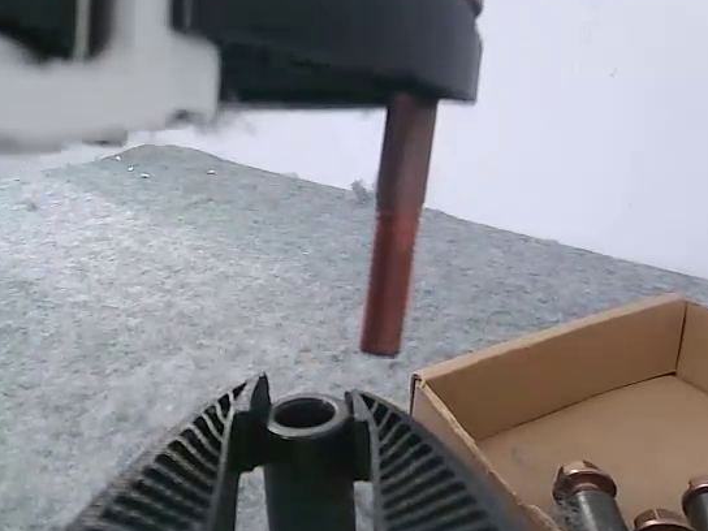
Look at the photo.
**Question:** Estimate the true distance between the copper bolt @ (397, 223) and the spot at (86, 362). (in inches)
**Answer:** Around 9 inches

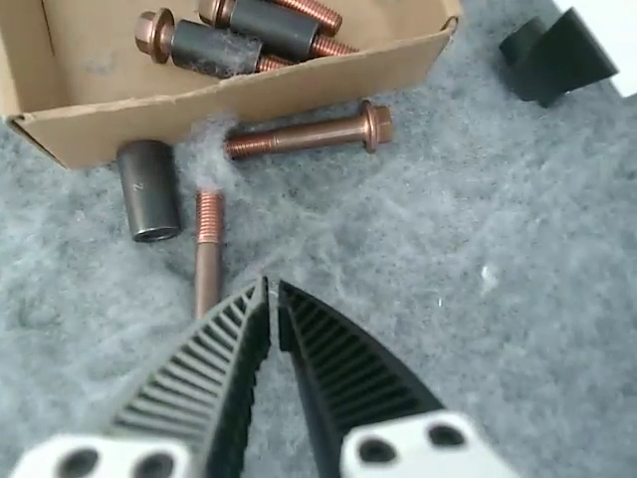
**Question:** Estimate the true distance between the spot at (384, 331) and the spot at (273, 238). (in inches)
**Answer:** Around 2 inches

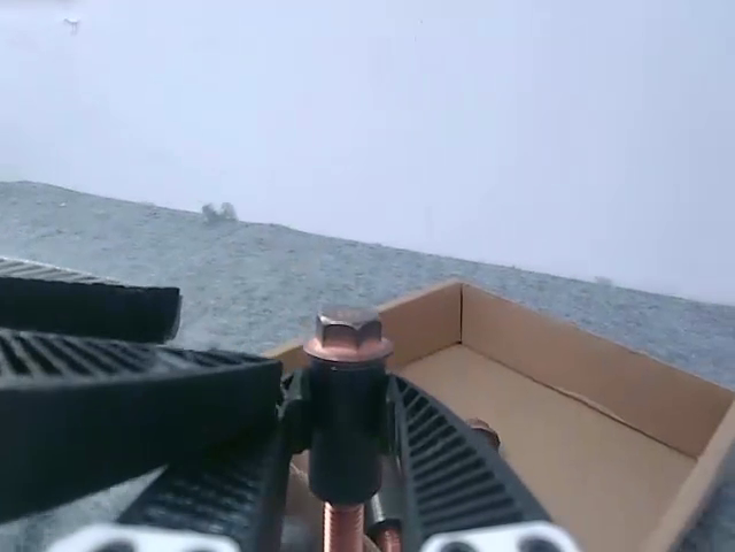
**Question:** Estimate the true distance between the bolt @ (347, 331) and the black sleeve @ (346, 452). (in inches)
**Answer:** Around 1 inch

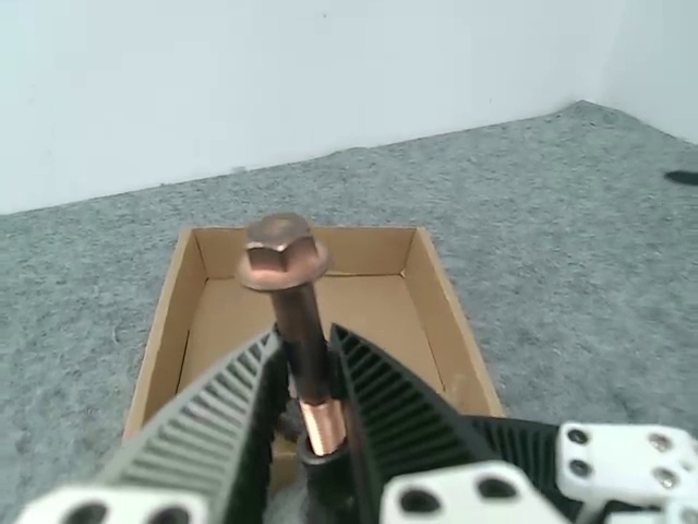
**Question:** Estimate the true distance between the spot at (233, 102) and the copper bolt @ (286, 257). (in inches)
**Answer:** Around 18 inches

